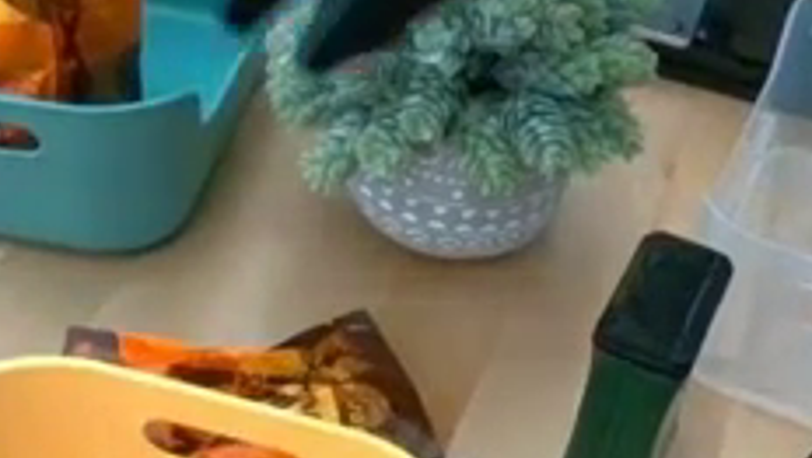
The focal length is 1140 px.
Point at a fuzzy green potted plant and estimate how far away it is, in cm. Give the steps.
Location: (467, 113)
Endpoints: (310, 146), (649, 74)
Size in pixels = √((649 - 310)² + (146 - 74)²) = 347 px
Real size ≈ 12.7 cm
Distance from the camera = focal length × real size / size in pixels = 1140 × 12.7 / 347 = 41.7 cm
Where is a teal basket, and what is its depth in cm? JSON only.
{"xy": [92, 194], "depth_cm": 41.0}
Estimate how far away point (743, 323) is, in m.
0.40
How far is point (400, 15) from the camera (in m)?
0.29
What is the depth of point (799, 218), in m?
0.52
